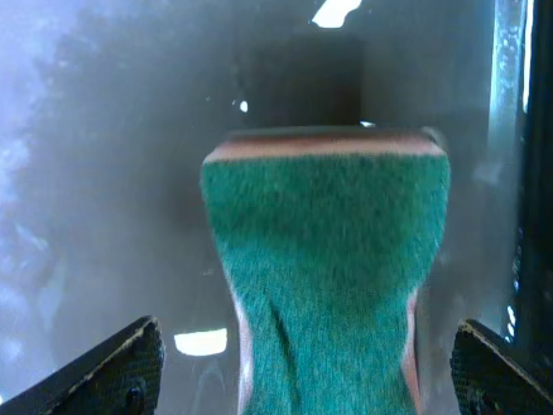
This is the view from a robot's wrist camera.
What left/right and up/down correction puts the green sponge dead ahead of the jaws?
Right 0.005 m, up 0.028 m
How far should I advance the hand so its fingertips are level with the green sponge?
0.007 m
